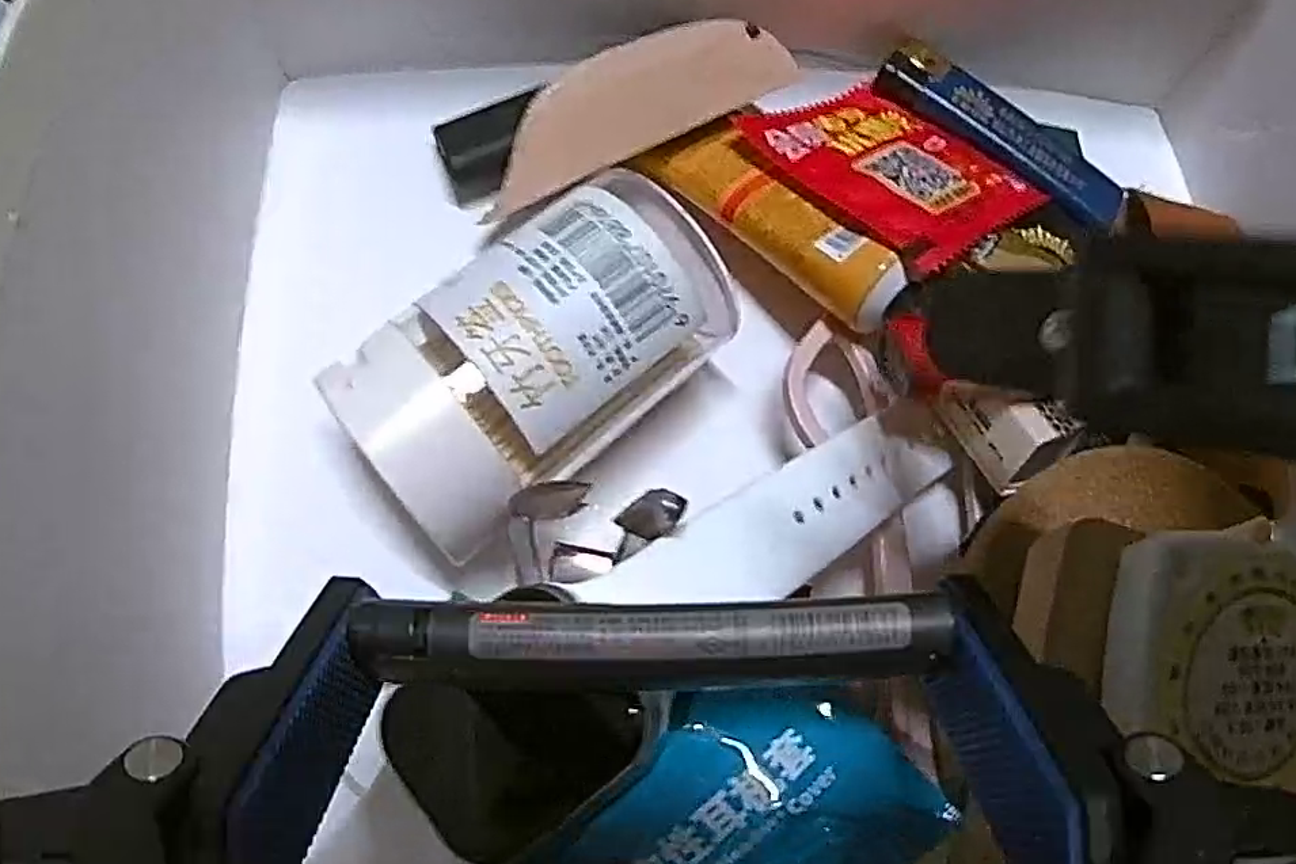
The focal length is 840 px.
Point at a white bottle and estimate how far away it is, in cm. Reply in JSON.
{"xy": [528, 361], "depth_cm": 15.2}
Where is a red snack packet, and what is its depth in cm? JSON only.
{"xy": [905, 183], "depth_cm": 19.1}
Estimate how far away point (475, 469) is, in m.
0.149
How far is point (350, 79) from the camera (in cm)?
22.8
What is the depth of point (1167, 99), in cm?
24.6
